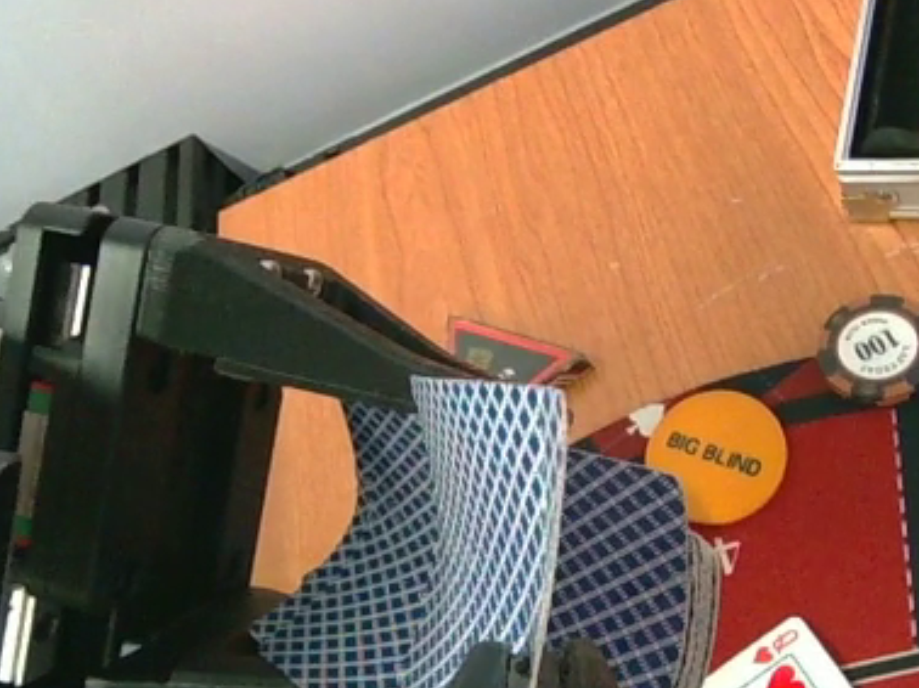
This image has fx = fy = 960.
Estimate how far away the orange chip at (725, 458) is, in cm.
34.4
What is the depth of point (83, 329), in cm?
17.1
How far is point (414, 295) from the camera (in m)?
0.428
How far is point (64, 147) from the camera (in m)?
0.549
